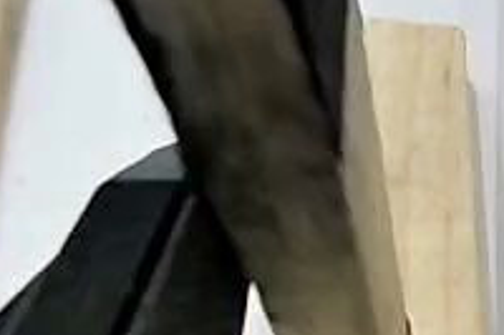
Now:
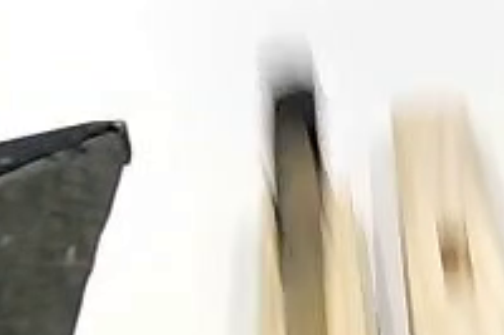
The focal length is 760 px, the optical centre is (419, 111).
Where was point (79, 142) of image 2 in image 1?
on the gripper
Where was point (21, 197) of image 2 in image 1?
on the gripper
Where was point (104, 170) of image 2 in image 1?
on the gripper
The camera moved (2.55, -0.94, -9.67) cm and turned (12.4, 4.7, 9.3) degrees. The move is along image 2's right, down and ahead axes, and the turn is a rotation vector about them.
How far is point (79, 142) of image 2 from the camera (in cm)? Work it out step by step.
In image 1: it moves with the camera, so can't triangulate
Estimated depth ~ 8.7 cm
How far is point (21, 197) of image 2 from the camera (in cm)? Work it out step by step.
In image 1: it moves with the camera, so can't triangulate
Estimated depth ~ 7.4 cm
